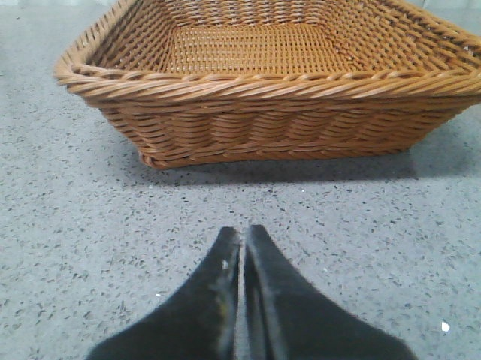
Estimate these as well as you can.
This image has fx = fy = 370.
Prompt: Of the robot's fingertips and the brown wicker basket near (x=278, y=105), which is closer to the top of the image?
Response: the brown wicker basket near (x=278, y=105)

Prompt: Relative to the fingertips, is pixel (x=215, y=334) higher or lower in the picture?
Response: lower

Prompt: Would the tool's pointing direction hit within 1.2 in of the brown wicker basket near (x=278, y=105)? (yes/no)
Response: no

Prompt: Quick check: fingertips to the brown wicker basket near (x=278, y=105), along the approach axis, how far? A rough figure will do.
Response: 8 cm

